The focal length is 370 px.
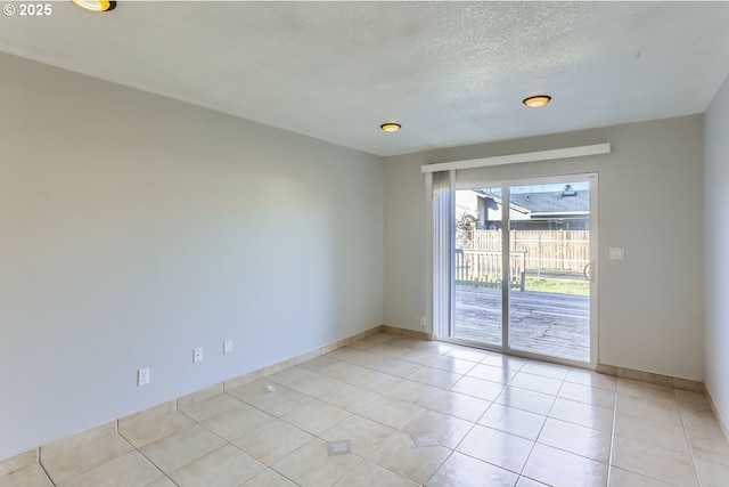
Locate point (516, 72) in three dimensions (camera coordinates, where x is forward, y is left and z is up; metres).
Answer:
(2.39, -0.98, 1.10)

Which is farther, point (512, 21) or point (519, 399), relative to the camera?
point (519, 399)

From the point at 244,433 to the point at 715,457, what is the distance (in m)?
3.00

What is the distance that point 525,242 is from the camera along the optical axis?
4168 mm

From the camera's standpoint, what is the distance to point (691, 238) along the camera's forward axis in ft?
10.6

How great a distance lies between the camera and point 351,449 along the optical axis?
2.38 meters

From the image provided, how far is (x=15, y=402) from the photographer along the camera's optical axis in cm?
217

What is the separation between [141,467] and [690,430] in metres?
3.62

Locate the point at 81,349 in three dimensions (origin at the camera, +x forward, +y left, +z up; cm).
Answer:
(242, 184, -69)

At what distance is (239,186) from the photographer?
11.0 feet

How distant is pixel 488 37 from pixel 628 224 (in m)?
2.59

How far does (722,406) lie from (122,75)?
4.71 metres

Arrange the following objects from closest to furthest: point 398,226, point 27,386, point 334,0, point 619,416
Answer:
point 334,0
point 27,386
point 619,416
point 398,226

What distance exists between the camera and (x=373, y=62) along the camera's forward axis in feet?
7.34

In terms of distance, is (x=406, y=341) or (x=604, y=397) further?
(x=406, y=341)

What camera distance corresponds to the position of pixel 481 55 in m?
2.15

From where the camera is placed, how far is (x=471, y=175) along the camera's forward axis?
4445 mm

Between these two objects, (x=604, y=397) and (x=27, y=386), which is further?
(x=604, y=397)

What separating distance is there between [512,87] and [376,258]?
289cm

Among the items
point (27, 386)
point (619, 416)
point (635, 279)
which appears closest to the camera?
point (27, 386)

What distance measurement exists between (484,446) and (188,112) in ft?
10.7

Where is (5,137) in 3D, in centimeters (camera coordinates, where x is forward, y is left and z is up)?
(213, 206, 61)

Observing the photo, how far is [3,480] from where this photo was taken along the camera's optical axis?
2062 millimetres
